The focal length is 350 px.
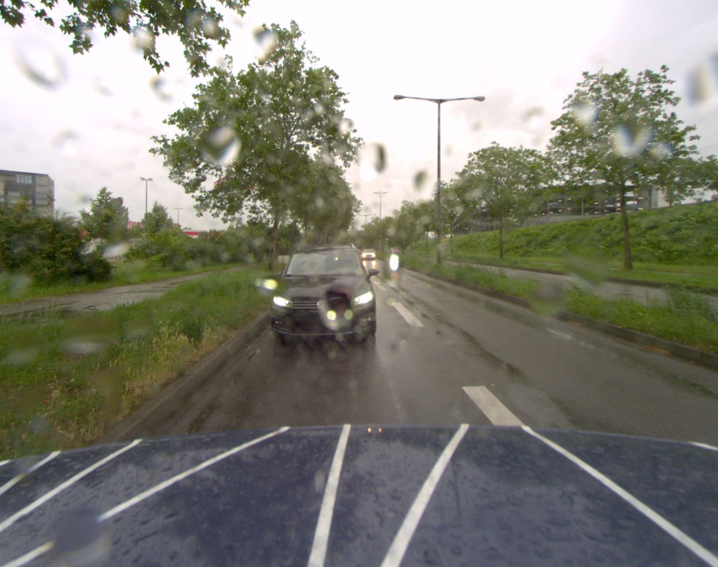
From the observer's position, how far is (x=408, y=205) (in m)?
74.5

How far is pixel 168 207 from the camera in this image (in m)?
34.4

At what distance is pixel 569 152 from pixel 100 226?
3259 centimetres

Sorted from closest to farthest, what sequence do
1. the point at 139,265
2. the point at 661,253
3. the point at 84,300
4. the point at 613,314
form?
1. the point at 613,314
2. the point at 84,300
3. the point at 139,265
4. the point at 661,253

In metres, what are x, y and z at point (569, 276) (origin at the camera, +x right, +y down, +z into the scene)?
(11.64, -0.41, 19.75)

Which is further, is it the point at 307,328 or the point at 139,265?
the point at 139,265

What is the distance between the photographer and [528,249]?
164 feet

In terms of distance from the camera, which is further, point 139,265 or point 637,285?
point 139,265

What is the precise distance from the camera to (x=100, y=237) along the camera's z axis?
2627 cm

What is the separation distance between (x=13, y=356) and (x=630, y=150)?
2183cm

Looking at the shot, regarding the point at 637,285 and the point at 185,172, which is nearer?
the point at 185,172

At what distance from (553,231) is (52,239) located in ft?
189

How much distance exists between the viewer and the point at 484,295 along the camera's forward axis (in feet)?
36.9

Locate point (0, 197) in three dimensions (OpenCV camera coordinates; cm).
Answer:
(-1386, -331, 1274)

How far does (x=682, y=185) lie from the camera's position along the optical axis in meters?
17.8

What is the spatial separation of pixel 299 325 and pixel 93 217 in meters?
28.7

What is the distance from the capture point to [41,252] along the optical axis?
500 inches

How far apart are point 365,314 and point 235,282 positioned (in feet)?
22.7

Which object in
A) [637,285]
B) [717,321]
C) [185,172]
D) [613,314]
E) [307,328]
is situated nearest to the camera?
[307,328]

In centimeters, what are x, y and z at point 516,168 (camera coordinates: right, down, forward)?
(1409, -1036, 3092)

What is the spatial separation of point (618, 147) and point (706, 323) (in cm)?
1544

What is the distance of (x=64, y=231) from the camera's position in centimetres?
1344

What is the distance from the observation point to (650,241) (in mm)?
31878
